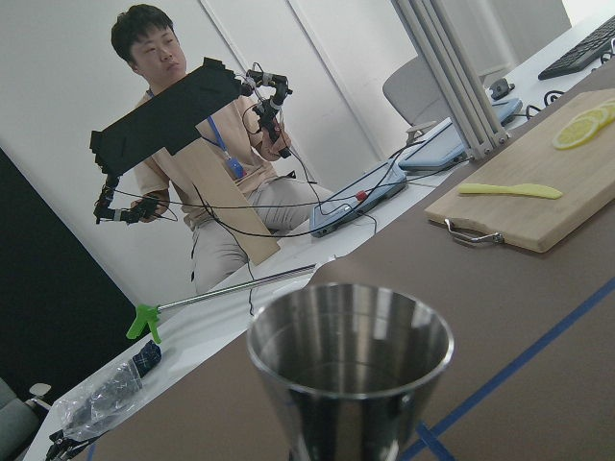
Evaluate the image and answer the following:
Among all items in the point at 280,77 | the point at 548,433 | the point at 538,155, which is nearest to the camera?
the point at 548,433

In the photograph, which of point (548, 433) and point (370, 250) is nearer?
point (548, 433)

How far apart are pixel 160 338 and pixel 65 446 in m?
0.42

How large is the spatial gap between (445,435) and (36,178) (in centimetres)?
246.5

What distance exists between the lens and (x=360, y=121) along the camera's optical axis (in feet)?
8.96

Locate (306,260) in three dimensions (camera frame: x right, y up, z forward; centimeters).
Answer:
(-0.5, -7.0, 112.9)

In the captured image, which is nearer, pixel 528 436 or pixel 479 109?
pixel 528 436

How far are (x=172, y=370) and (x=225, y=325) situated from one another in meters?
0.15

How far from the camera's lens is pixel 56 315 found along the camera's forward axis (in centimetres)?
228.9

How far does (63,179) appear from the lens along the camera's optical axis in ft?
7.55

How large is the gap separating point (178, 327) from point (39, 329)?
1.45 metres

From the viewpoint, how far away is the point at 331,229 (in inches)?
47.28

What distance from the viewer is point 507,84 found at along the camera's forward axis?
1356 millimetres

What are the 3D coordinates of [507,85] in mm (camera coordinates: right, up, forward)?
(604, 445, 1349)

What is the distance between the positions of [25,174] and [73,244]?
0.42 metres

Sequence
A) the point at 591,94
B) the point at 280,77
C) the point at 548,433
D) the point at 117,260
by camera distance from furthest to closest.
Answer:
the point at 117,260, the point at 280,77, the point at 591,94, the point at 548,433

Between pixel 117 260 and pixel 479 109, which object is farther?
pixel 117 260

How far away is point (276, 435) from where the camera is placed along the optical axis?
458mm

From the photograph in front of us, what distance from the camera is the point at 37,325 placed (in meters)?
2.27

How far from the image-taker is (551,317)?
0.38 metres

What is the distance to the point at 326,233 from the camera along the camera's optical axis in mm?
1212

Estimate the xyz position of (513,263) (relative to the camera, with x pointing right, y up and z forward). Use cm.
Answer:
(21.8, -3.3, 47.4)

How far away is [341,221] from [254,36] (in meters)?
1.71
